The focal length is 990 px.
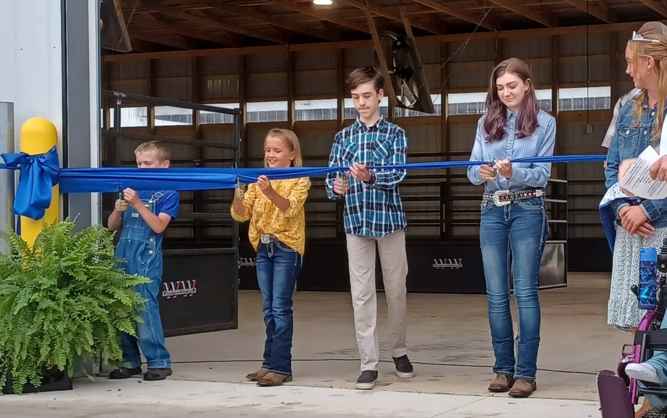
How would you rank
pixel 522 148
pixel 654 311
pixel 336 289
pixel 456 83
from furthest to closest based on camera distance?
pixel 456 83
pixel 336 289
pixel 522 148
pixel 654 311

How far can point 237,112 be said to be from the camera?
25.5ft

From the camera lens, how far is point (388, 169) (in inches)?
181

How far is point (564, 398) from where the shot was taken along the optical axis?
13.8 feet

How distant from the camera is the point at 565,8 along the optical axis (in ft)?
59.2

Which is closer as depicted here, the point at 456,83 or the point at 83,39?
the point at 83,39

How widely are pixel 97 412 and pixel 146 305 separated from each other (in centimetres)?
97

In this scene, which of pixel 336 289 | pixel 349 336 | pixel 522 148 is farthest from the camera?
pixel 336 289

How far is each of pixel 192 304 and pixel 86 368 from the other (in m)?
2.06

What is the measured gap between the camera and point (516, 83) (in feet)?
14.1

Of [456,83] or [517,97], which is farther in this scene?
[456,83]

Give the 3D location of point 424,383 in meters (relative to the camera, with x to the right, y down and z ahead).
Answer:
(0.43, 0.83, 4.72)

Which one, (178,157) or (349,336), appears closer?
(349,336)

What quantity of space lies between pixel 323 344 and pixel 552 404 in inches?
114

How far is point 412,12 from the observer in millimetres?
17688

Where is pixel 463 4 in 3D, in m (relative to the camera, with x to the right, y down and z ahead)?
(2.25, -3.54, 17.19)

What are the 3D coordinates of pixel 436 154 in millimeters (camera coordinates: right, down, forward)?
(1449, -764, 13969)

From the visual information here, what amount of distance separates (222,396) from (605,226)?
1.89 metres

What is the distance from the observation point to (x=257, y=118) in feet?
68.1

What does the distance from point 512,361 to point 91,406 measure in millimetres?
1858

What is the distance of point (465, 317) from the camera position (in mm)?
9125

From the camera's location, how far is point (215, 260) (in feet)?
23.9

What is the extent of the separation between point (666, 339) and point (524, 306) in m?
1.51
